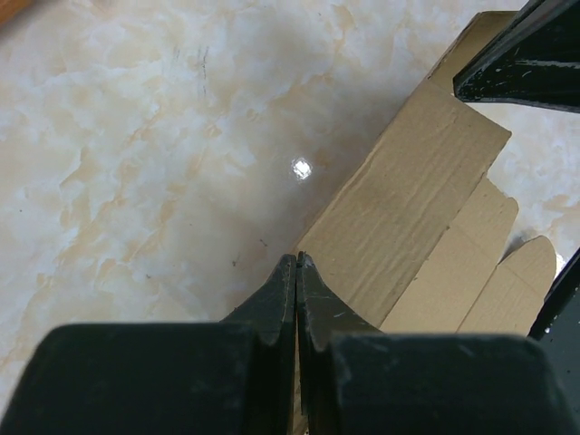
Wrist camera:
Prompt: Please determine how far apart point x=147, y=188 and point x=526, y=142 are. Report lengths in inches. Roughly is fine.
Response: Between point x=147, y=188 and point x=526, y=142, the distance is 12 inches.

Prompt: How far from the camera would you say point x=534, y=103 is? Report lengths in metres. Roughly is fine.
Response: Relative to the camera, point x=534, y=103 sits at a depth of 0.17 metres.

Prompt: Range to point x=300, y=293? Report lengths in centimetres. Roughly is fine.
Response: From where the picture was taken, point x=300, y=293 is about 10 centimetres away.

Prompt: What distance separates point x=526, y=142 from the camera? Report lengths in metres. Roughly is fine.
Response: Relative to the camera, point x=526, y=142 sits at a depth of 0.30 metres.

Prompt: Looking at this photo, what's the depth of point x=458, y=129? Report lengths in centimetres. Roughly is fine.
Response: The camera sees point x=458, y=129 at a depth of 17 centimetres.

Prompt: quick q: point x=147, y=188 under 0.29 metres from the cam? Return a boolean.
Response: True

